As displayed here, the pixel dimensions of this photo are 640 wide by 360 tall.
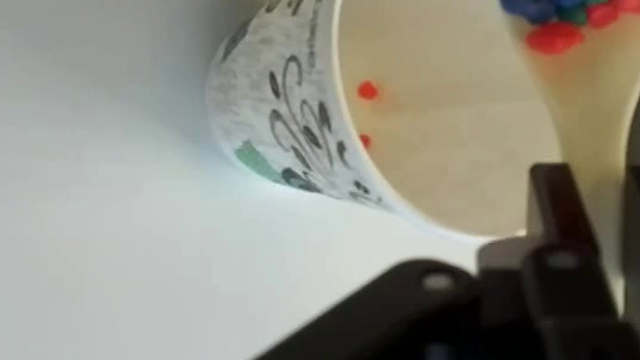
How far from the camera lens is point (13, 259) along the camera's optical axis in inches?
10.67

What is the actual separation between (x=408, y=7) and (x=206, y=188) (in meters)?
0.09

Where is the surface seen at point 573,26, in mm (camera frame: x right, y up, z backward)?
(50, 30, -167)

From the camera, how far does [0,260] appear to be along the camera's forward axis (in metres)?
0.27

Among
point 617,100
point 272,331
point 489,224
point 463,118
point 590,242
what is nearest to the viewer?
point 590,242

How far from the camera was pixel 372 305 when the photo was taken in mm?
116

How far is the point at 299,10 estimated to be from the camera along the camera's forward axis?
21.8 cm

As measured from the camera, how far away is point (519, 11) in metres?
0.17

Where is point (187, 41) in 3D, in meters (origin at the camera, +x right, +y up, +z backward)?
(-0.043, 0.046, -0.295)

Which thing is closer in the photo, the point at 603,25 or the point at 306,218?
the point at 603,25

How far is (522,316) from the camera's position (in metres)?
0.12

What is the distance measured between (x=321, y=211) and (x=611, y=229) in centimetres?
17.1

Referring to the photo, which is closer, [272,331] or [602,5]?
[602,5]

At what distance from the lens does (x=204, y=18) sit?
29.7 centimetres

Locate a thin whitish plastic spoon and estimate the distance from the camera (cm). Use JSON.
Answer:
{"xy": [591, 95], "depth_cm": 16.4}

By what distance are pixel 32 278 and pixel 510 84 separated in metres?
0.15

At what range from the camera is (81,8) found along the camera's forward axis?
279 mm

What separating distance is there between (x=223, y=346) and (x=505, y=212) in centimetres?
12.1
